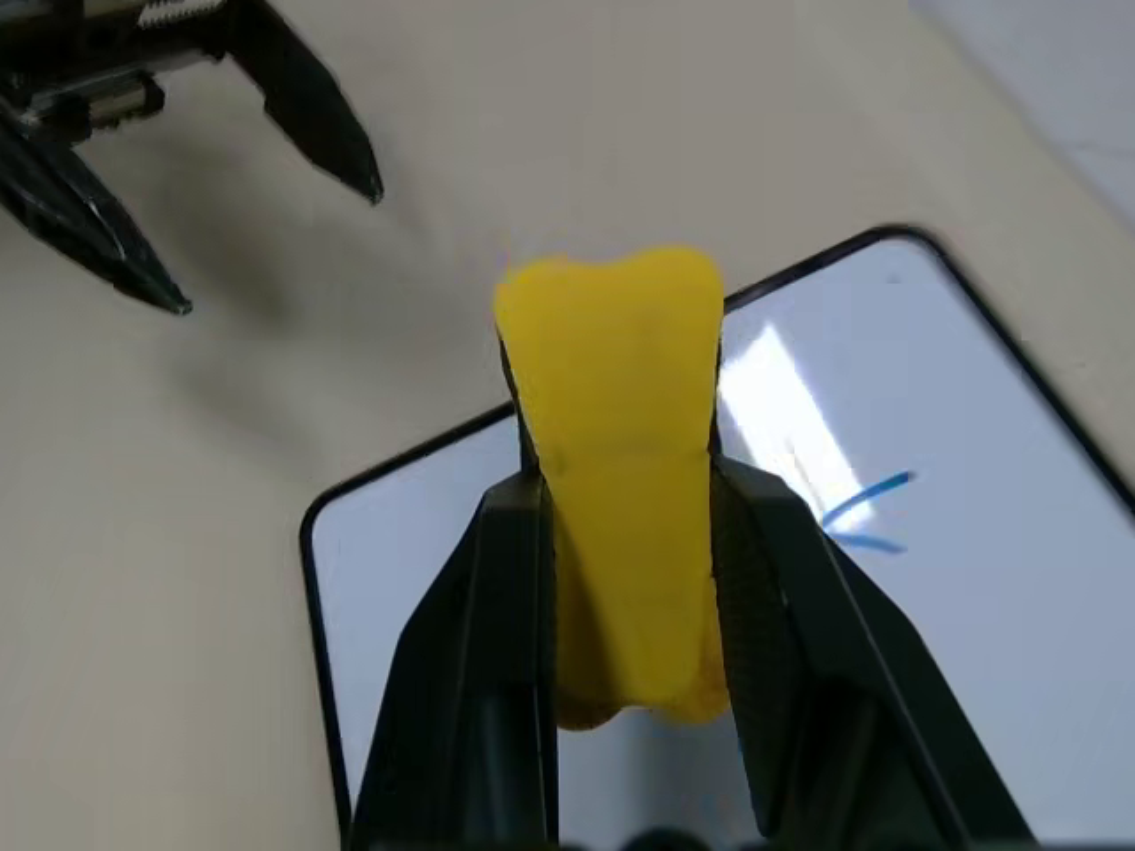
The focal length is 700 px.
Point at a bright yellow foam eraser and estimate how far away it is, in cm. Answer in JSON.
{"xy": [612, 341], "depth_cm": 9.9}
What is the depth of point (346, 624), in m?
0.22
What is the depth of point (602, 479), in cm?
9.4
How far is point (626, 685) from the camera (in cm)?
8.9
